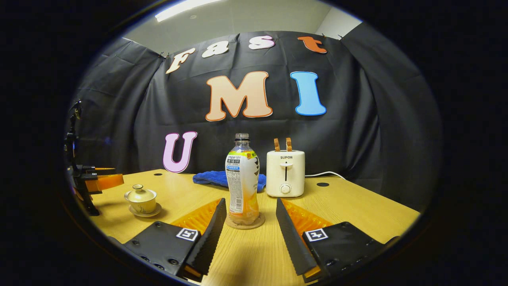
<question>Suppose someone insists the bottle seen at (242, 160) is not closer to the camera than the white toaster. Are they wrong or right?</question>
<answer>Wrong.</answer>
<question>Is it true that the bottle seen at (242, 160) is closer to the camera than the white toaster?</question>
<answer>Yes.</answer>
